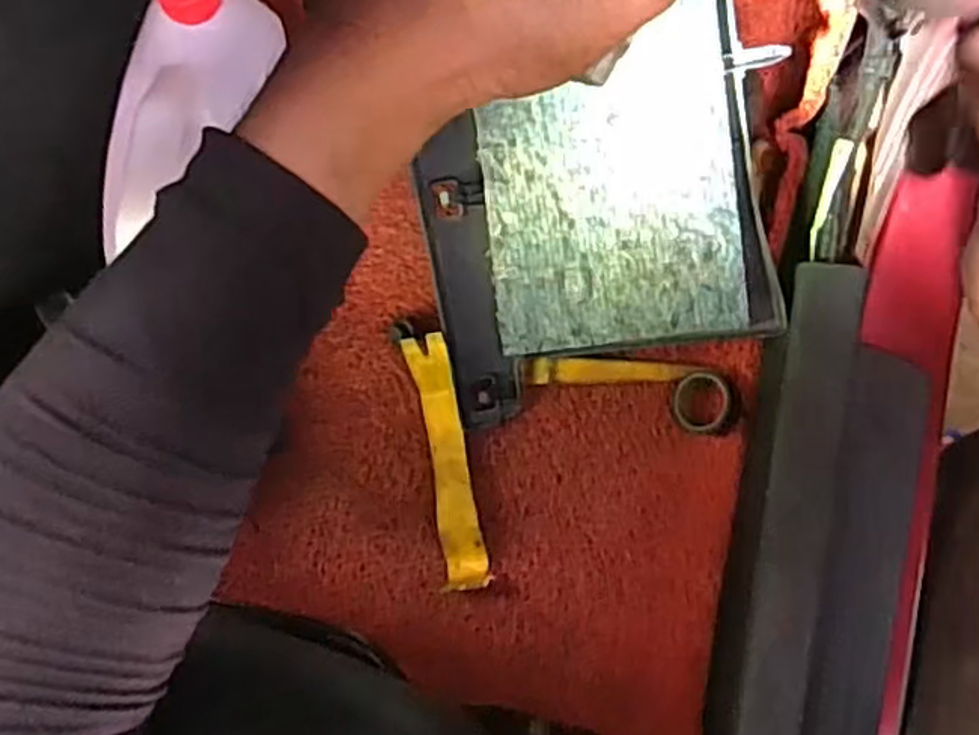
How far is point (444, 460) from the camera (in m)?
0.572
